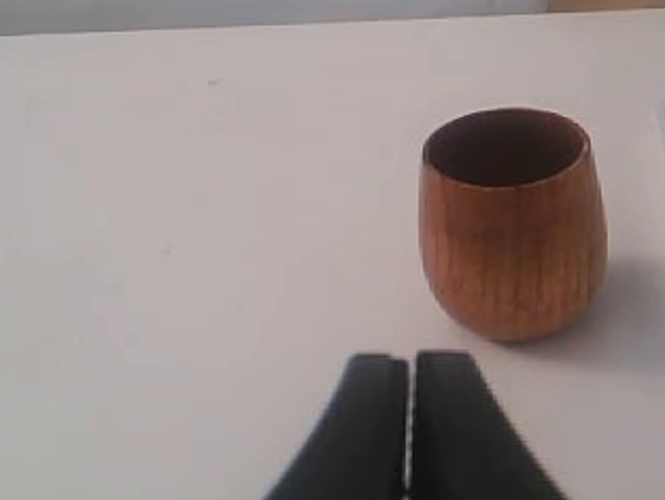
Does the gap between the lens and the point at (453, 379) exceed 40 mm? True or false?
True
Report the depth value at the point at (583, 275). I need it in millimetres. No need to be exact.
398 mm
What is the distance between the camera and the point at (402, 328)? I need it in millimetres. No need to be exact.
438 mm
